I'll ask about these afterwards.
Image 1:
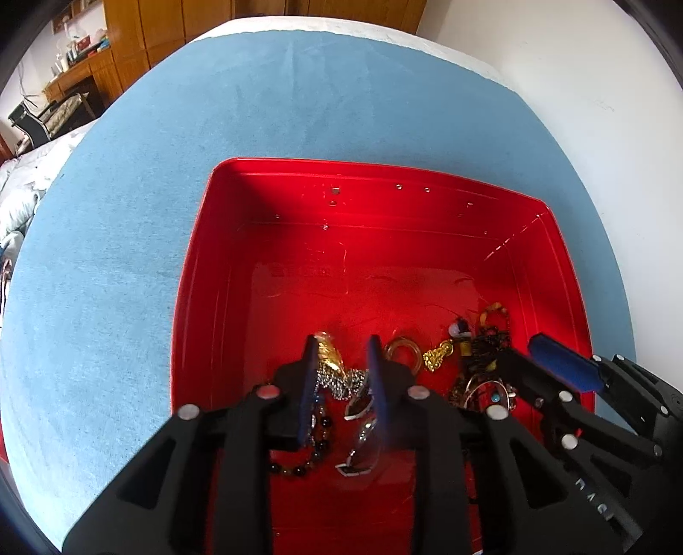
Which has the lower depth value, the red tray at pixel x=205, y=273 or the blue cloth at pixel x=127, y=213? The red tray
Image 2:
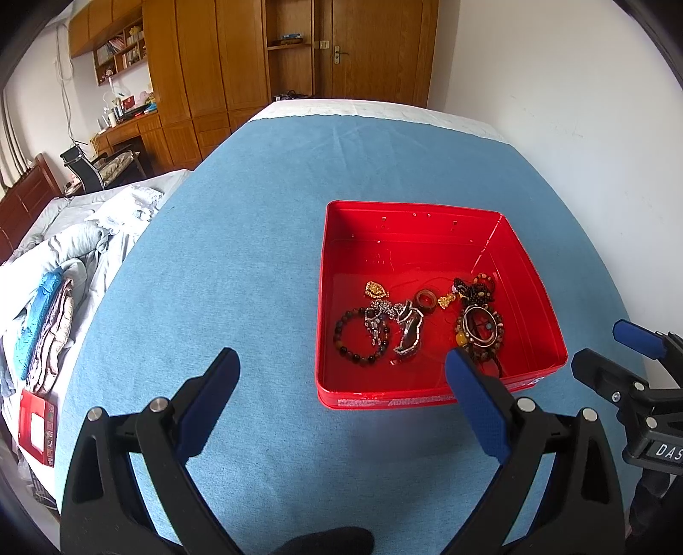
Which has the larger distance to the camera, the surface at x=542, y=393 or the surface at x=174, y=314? The surface at x=174, y=314
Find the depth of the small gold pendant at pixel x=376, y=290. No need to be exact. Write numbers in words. Thirty-one centimetres
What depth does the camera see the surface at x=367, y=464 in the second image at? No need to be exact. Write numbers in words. Nineteen centimetres
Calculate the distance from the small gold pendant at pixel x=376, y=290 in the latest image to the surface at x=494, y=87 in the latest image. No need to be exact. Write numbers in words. One hundred twenty-eight centimetres
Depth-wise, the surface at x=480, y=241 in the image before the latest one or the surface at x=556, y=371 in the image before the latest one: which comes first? The surface at x=556, y=371 in the image before the latest one
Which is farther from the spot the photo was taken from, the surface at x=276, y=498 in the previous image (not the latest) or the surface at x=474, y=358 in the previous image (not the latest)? The surface at x=474, y=358 in the previous image (not the latest)
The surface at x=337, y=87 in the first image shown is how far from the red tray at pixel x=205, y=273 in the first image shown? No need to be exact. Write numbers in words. Thirty-two centimetres
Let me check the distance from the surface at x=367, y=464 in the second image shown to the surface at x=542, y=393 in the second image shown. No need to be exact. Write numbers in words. Twenty-two centimetres
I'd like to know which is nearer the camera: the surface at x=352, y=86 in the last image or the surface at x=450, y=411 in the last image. The surface at x=450, y=411 in the last image
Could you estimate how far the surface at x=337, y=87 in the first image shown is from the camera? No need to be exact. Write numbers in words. Twenty-nine centimetres
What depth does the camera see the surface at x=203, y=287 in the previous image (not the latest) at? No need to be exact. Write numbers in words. Twelve centimetres
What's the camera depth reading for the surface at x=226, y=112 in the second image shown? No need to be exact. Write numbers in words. One hundred sixty-five centimetres
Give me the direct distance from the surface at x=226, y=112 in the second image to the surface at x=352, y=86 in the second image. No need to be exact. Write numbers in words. One hundred seventeen centimetres
